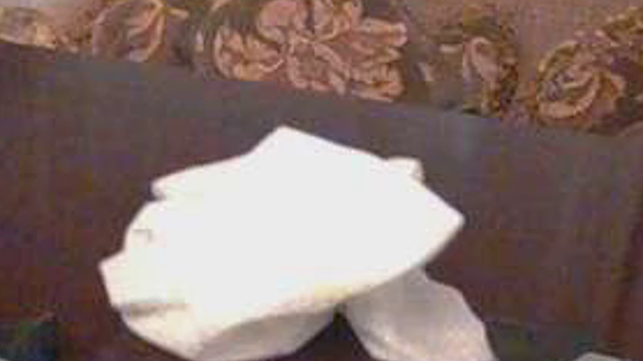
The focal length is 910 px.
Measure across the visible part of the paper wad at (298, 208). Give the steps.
Physical size: about 5.7 cm
Edge pixels: (295, 350), (300, 130)
Size in the image = sqrt((300 - 295)^2 + (350 - 130)^2) = 220 px
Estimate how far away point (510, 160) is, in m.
0.367
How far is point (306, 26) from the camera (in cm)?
138.6
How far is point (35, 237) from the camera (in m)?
0.270
